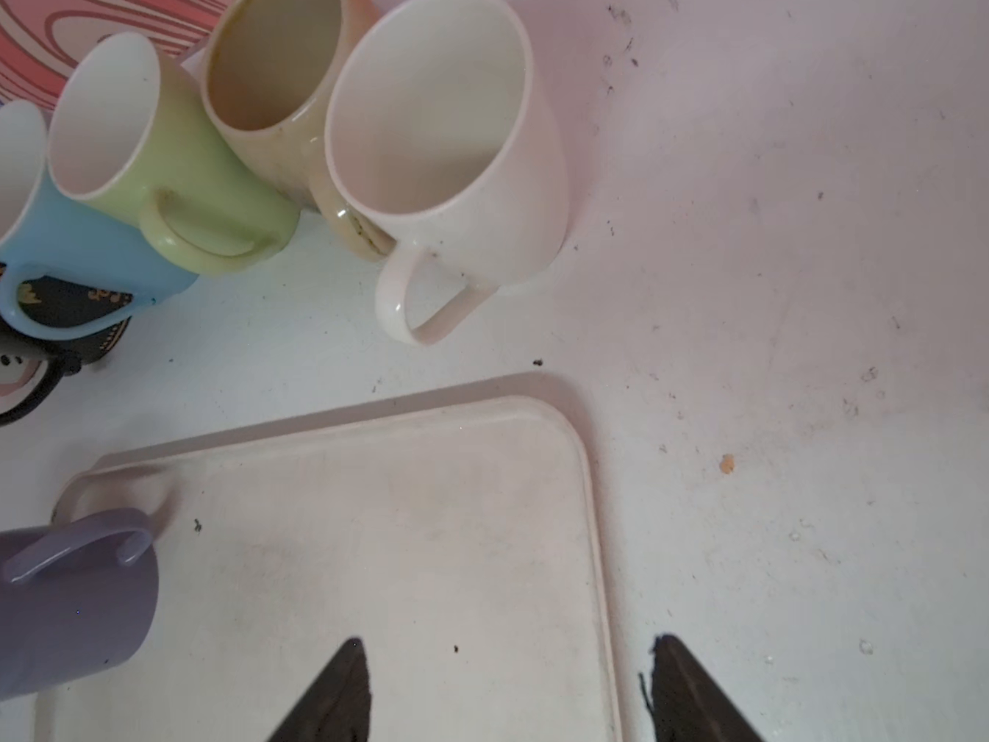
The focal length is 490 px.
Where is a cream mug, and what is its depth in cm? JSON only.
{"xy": [287, 36], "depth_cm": 25.4}
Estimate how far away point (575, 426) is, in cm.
23.5
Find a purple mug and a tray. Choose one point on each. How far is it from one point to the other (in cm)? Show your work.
Purple mug: pixel (26, 609), depth ≈ 25.4 cm
Tray: pixel (409, 532), depth ≈ 25.6 cm
Difference in the image plane ≈ 20.0 cm
Depth difference = 25.6 − 25.4 = 0.2 cm
Straight-line distance = √(difference in the image plane² + depth difference²) = √(20.0² + 0.2²) = 20.0 cm
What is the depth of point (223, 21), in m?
0.240
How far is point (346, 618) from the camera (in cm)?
26.1
